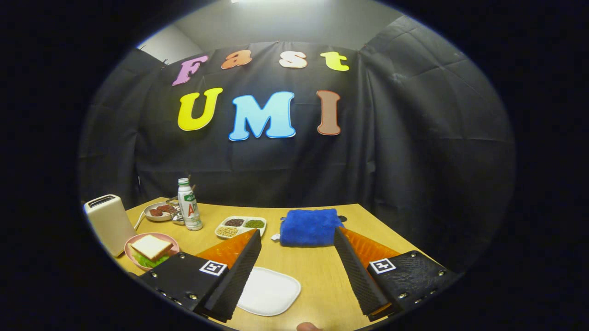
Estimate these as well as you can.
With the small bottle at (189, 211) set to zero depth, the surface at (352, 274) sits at -293 millimeters.
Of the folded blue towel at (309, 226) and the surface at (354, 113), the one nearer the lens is the folded blue towel at (309, 226).
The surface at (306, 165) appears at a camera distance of 784 millimeters.
